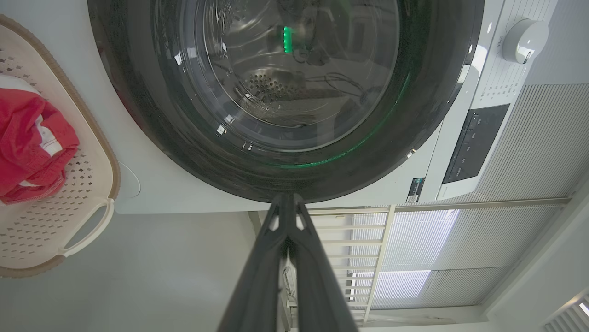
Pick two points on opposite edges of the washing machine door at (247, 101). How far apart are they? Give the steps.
Actual size ≈ 45.1 cm
Edge pixels: (122, 101), (452, 101)
Size in pixels = 452 - 122 = 330 px
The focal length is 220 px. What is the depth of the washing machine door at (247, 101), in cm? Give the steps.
Depth = focal length · actual size / size in pixels = 220 · 45.1 / 330 = 30.1 cm
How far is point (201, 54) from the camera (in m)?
0.330
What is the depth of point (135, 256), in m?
0.582
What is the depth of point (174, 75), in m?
0.303
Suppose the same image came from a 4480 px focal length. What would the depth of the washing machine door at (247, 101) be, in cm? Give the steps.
Depth = focal length · actual size / size in pixels = 4480 · 45.1 / 330 = 612.3 cm
